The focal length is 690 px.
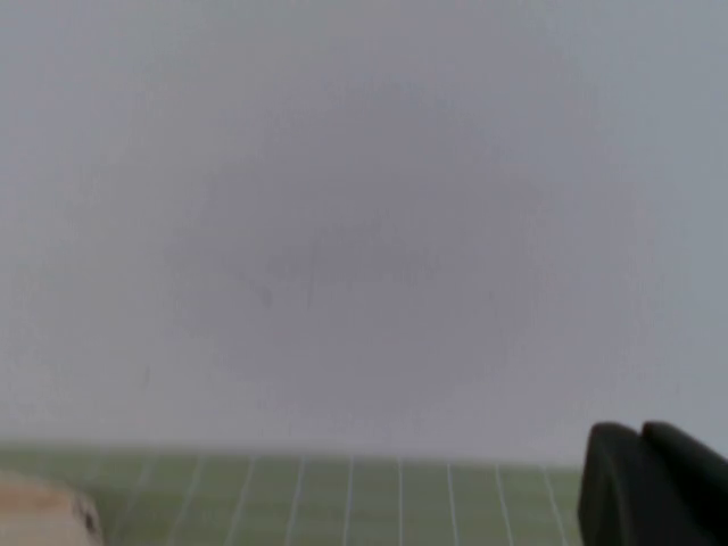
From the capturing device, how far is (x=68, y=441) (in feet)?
2.235

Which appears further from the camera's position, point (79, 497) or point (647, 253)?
point (647, 253)

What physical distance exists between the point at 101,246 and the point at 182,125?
0.444 feet

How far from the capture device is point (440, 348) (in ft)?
2.138

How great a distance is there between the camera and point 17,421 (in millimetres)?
698

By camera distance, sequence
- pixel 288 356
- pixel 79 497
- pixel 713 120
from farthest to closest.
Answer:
pixel 288 356 > pixel 713 120 > pixel 79 497

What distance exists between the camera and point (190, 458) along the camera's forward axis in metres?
0.672

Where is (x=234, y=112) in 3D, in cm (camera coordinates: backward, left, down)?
(-57.4, 10.5, -14.6)

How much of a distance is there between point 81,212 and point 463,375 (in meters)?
0.379

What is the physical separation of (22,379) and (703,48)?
67.5cm

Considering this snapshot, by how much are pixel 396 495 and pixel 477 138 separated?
1.092 ft

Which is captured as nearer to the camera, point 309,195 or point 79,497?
point 79,497

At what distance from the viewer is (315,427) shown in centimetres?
69.2

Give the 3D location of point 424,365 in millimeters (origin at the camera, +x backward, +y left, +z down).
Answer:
(-659, -60, 75)

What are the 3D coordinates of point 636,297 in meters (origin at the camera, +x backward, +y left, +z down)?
(-0.625, -0.247, 0.009)

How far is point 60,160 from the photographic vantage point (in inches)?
23.38

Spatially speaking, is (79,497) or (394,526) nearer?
(79,497)

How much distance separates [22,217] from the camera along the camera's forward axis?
61.4 centimetres

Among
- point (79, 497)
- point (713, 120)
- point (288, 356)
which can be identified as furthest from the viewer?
point (288, 356)

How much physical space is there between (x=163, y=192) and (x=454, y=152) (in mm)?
253

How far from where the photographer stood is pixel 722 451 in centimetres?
69.0

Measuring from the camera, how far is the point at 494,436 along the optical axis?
2.265ft

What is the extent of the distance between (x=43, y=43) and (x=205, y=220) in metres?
0.187
